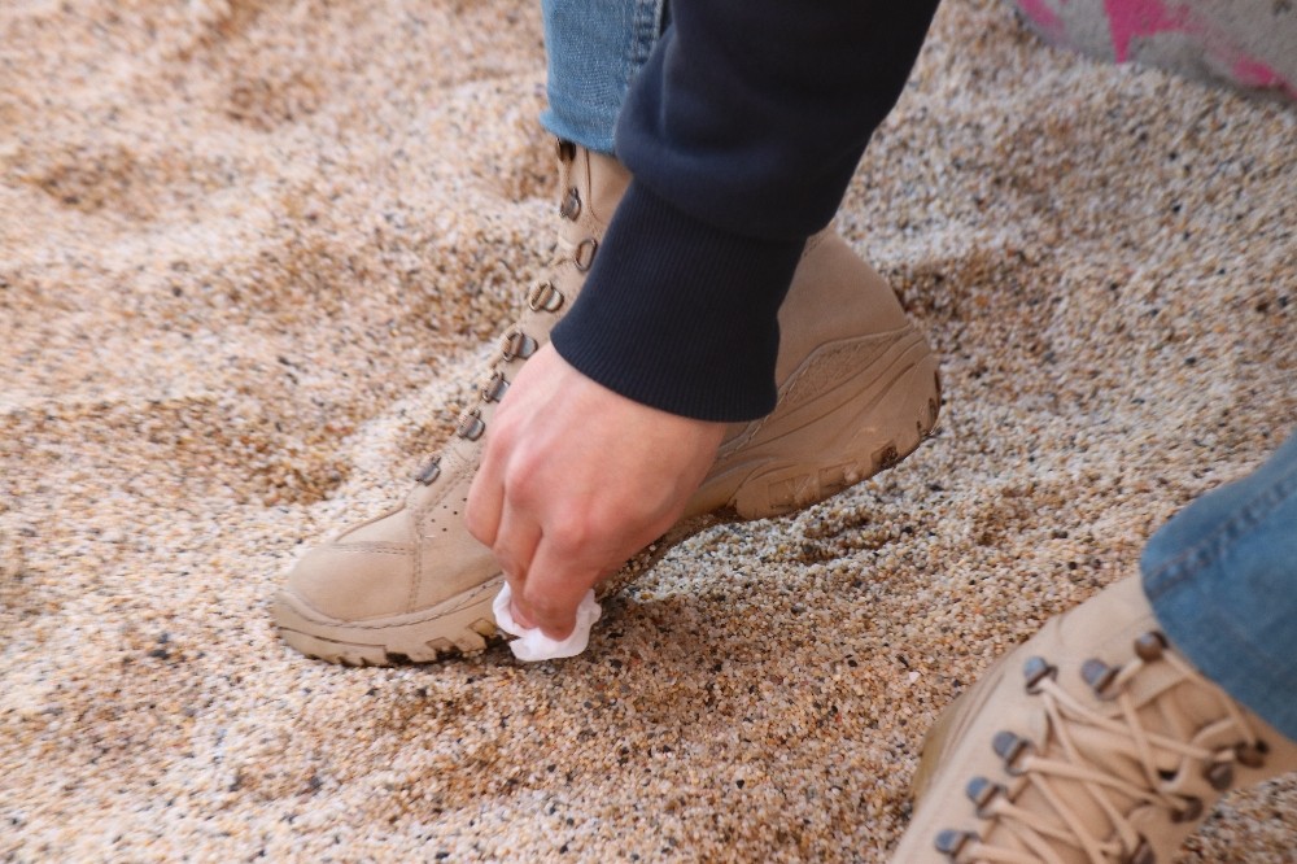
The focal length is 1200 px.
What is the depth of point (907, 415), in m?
0.57
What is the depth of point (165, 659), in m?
0.53
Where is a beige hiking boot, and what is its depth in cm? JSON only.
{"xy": [751, 471], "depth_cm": 54.9}
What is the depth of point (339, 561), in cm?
54.8
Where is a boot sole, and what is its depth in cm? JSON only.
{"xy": [746, 500], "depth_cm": 55.3}
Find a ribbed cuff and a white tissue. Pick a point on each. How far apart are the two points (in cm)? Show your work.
Ribbed cuff: pixel (680, 314), depth: about 41.9 cm
White tissue: pixel (537, 640), depth: about 51.4 cm
Gap in the image plane: about 14.3 cm
Depth gap = 51.4 - 41.9 = 9.5 cm
Total distance = sqrt(gap in the image plane^2 + depth gap^2) = sqrt(14.3^2 + 9.5^2) = 17.2 cm
